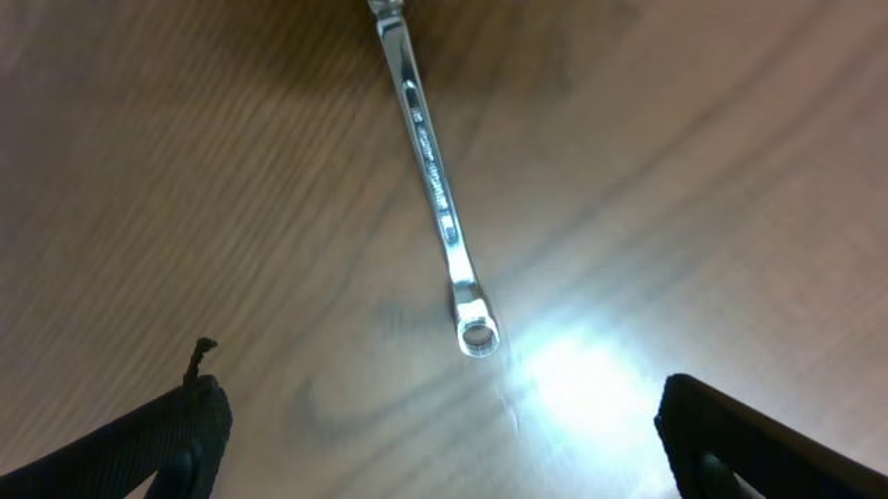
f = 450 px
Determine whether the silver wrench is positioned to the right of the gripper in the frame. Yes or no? Yes.
